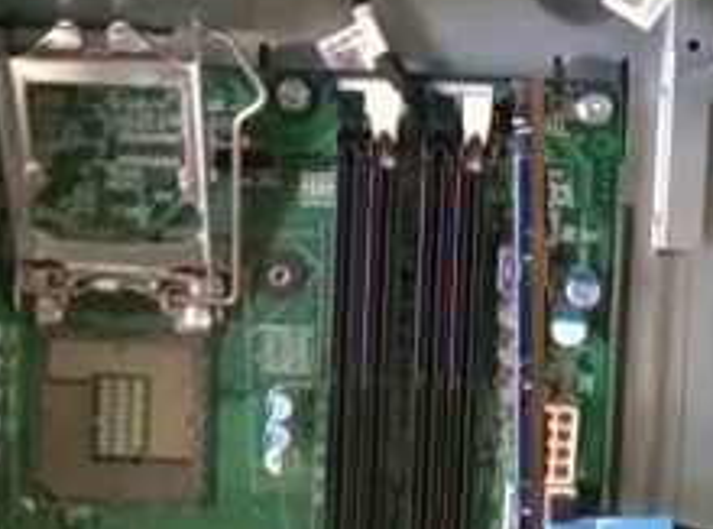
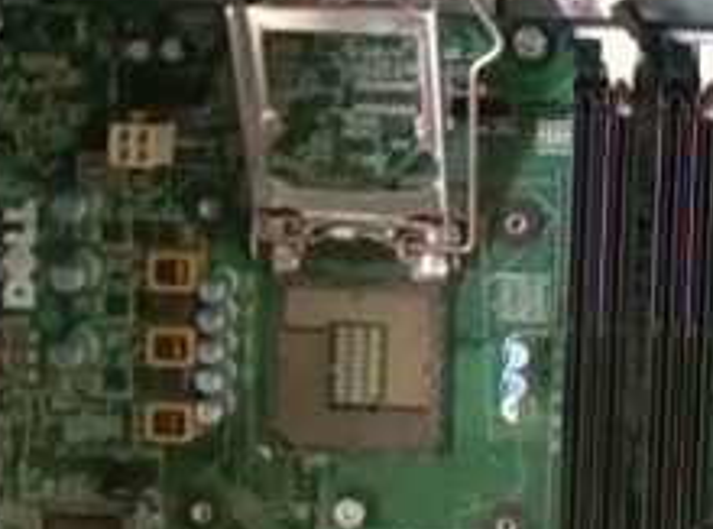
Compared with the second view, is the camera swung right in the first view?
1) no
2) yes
2
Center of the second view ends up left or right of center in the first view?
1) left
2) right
1
